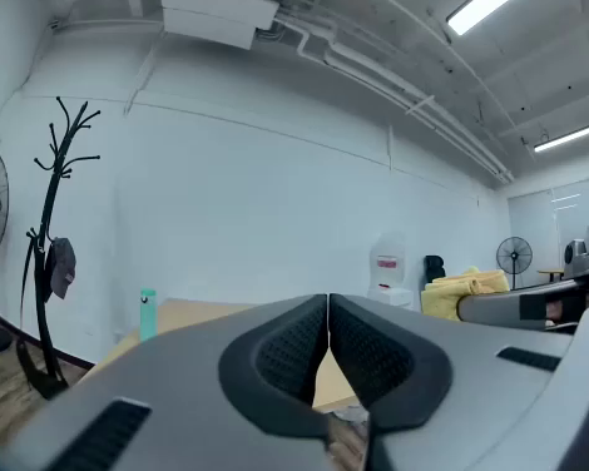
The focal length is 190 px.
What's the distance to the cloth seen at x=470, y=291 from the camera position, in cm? 12.4cm.
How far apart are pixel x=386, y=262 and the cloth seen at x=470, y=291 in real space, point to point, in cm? 169.0cm.
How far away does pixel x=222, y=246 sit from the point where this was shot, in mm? 1480mm.
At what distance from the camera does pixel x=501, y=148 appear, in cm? 237.4cm.
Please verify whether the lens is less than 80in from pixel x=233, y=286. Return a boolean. True
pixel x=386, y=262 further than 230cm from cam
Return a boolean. False
